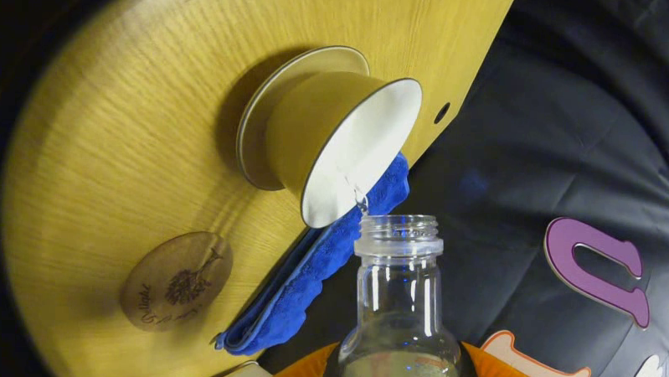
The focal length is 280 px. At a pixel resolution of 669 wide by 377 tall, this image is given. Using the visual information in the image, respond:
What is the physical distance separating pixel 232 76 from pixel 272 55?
0.091ft

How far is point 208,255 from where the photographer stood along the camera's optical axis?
7.60 inches

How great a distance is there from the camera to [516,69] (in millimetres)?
454

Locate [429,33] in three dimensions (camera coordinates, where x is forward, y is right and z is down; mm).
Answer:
(249, 91, -208)

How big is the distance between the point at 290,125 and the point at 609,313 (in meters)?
0.716

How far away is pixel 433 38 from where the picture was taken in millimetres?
264

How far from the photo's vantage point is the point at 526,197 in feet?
1.472

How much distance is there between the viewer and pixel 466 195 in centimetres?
50.9

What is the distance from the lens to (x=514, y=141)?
1.507 ft

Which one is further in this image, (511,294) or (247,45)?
(511,294)

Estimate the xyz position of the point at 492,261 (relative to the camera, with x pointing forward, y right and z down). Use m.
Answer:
(0.435, 0.306, 0.159)

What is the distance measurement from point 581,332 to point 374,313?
0.579 meters

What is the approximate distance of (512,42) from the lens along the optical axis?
1.508ft

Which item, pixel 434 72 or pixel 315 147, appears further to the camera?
pixel 434 72

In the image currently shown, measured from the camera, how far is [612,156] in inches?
15.95

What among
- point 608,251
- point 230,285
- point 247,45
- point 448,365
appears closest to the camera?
point 448,365

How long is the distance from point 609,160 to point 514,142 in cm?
32.1

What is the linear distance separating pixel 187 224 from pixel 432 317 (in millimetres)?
163

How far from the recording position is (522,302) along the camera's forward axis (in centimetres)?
37.4

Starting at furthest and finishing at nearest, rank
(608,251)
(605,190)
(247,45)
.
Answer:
(605,190)
(608,251)
(247,45)

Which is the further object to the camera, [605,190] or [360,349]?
[605,190]

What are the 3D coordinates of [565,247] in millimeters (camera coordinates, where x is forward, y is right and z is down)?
(376, 460, 123)

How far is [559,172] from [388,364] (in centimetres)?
56.5
